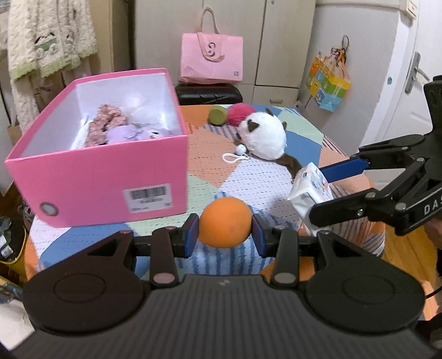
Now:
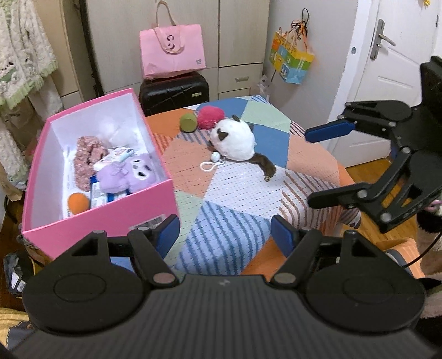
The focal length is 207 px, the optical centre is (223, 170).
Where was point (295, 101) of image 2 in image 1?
[326, 129]
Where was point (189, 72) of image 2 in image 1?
[225, 83]
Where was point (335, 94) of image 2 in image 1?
[367, 125]
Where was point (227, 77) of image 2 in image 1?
[262, 96]
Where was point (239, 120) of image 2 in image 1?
[272, 114]
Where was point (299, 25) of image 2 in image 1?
[338, 52]
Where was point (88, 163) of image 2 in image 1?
[104, 130]
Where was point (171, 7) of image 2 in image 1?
[217, 16]
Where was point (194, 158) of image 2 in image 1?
[217, 148]
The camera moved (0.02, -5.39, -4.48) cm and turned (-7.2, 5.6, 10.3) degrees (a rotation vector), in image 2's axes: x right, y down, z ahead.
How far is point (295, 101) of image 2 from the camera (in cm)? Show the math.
Match in image 1: (326, 129)
Lens distortion: too large to triangulate
Depth ≈ 112.0 cm
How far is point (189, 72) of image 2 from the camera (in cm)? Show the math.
Match in image 1: (225, 83)
Lens distortion: too large to triangulate
Depth ≈ 96.6 cm
